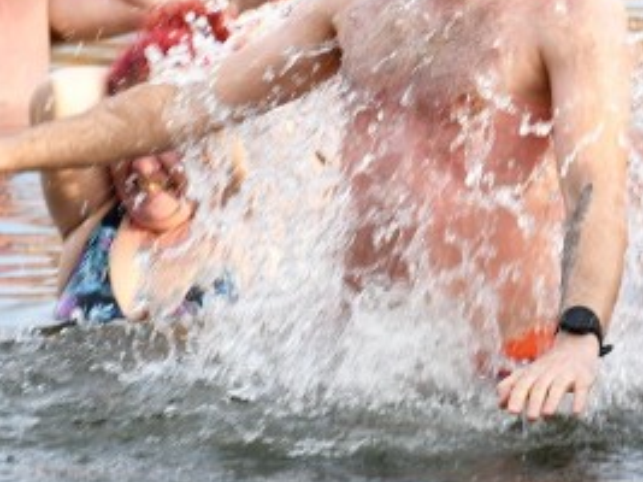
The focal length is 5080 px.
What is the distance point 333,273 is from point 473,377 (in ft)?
1.96

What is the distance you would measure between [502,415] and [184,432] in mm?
800

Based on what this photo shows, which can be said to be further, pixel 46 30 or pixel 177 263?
pixel 46 30

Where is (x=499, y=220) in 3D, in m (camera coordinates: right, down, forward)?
(0.44, -0.05, 12.63)

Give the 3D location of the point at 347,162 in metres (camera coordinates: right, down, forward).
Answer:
(0.07, -0.20, 12.96)

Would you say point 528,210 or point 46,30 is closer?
point 528,210

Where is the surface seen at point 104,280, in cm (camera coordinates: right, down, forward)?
(-59, 11, 1390)

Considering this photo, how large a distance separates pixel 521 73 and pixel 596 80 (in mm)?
297

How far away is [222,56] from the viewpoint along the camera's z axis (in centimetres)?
1350

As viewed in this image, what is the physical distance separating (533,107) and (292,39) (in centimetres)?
94

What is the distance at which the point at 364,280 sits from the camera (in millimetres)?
13054

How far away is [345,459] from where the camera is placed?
40.7 ft

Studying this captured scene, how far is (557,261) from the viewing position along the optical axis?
12697mm

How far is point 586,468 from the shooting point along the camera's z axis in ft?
40.4

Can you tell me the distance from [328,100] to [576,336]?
1956mm

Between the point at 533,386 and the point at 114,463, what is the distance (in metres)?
1.61

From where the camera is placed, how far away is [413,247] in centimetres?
1278

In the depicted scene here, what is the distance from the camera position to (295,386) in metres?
13.3

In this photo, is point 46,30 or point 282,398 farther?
point 46,30

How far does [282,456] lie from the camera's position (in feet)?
40.9

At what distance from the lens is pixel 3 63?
65.7 ft
